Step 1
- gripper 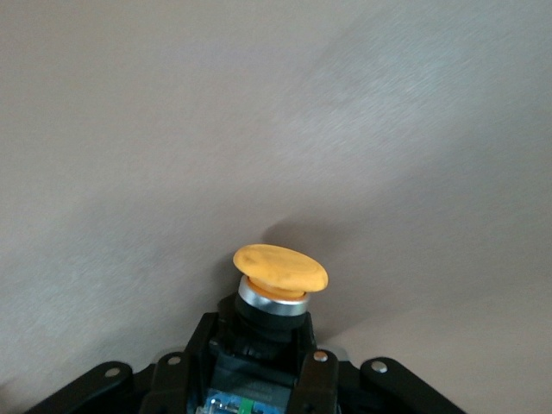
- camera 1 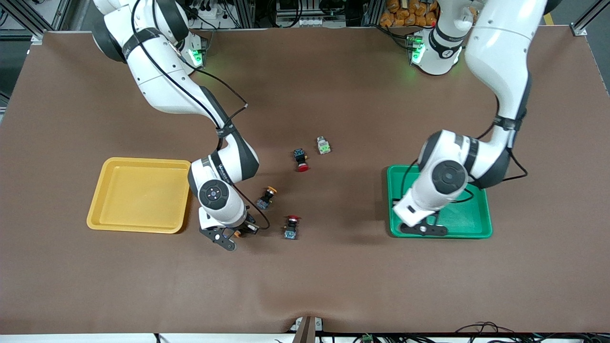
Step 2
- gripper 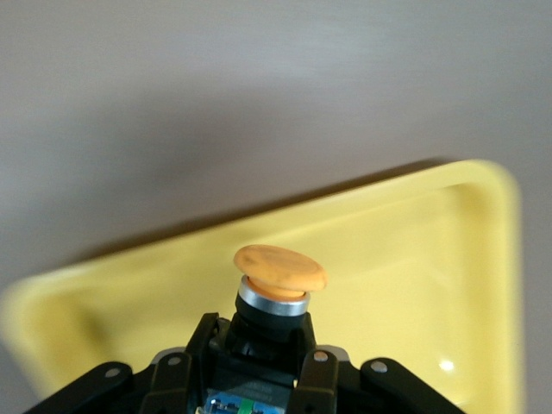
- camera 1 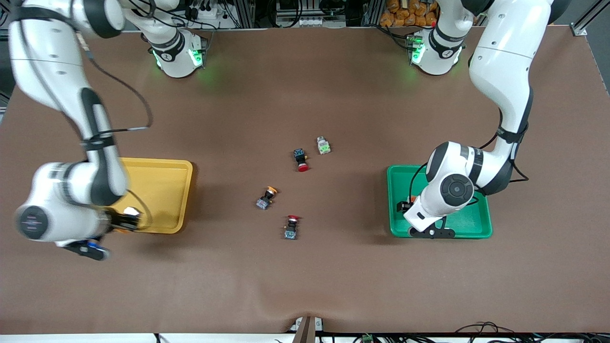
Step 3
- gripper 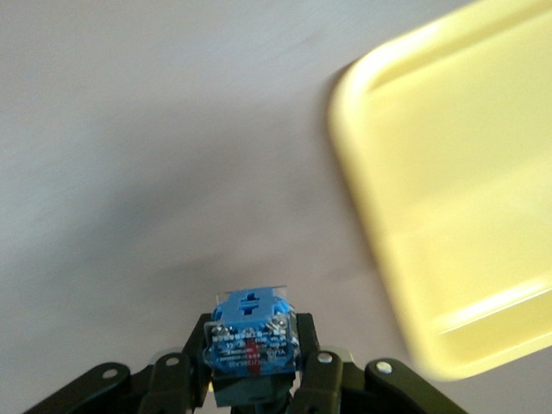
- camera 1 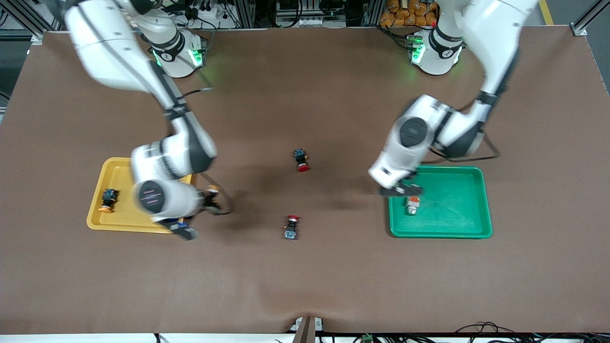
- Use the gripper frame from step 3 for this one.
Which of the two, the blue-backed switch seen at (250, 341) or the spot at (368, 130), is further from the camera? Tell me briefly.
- The spot at (368, 130), I'd say.
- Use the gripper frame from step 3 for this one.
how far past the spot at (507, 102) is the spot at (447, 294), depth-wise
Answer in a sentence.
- My estimate is 4.7 centimeters.
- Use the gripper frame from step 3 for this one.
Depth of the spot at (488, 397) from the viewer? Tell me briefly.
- Close to 31.5 centimeters.
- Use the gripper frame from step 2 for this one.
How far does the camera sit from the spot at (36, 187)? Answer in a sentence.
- I'd estimate 21.0 centimeters.
